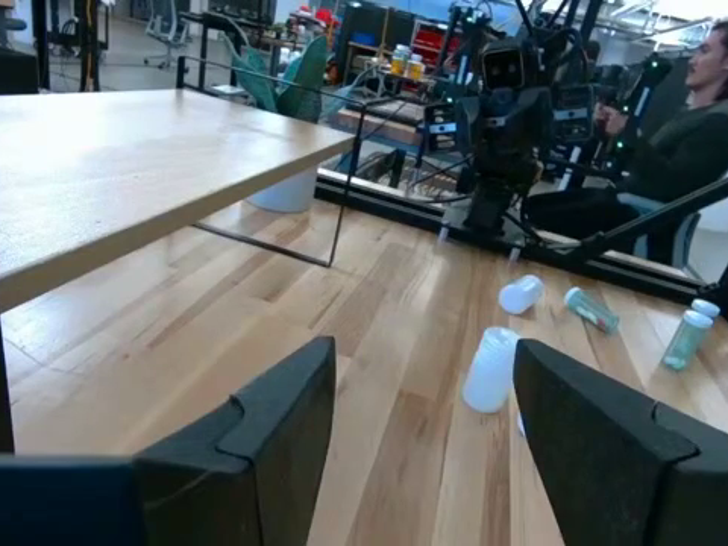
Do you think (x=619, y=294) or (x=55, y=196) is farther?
(x=619, y=294)

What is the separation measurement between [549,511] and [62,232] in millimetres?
294

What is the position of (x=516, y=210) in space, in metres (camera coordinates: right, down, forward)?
(0.228, -0.094, 0.724)

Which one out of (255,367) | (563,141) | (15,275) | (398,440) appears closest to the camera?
(15,275)

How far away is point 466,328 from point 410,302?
0.064 meters

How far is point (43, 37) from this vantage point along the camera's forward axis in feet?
12.239

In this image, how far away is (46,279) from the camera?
0.163 metres

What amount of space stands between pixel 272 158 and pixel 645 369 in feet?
1.358

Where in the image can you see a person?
(690, 123)

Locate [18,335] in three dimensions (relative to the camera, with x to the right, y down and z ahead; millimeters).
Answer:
(-236, 43, 346)

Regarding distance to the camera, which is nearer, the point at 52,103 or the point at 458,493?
the point at 458,493

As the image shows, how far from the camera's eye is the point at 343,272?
1.784 feet

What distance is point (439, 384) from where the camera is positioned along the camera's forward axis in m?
0.390

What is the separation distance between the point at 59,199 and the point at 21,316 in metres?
0.214

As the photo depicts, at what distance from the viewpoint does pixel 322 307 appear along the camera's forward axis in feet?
1.534

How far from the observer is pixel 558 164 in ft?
1.726

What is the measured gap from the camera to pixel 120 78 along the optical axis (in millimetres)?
4550

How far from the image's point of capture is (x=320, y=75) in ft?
1.967
